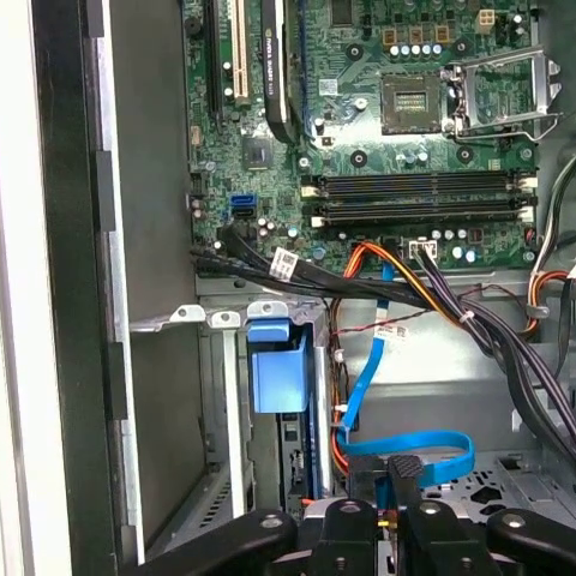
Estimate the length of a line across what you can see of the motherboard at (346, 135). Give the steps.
True span ≈ 23.2 cm
Edge pixels: (189, 135), (520, 135)
Span in the image = 520 - 189 = 331 px
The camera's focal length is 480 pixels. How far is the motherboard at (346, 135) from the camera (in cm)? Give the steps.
Distance from the camera = focal length × true span / span in the image = 480 × 23.2 / 331 = 33.6 cm
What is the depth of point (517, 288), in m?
0.348
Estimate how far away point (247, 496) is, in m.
0.213
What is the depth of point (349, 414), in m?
0.287
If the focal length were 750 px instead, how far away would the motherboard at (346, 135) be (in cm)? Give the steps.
Distance from the camera = focal length × true span / span in the image = 750 × 23.2 / 331 = 52.6 cm
